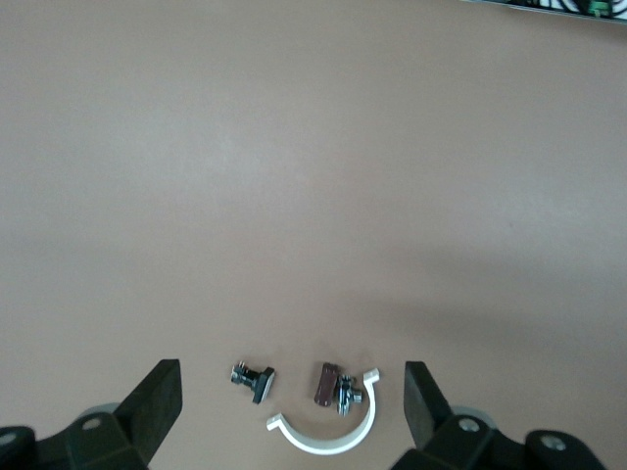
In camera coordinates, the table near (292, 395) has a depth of 24.3 in.
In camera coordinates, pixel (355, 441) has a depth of 23.4 in.
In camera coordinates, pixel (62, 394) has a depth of 25.2 in.
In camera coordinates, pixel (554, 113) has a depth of 22.0 in.
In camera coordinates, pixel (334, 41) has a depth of 22.3 in.
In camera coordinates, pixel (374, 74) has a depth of 22.3 in.
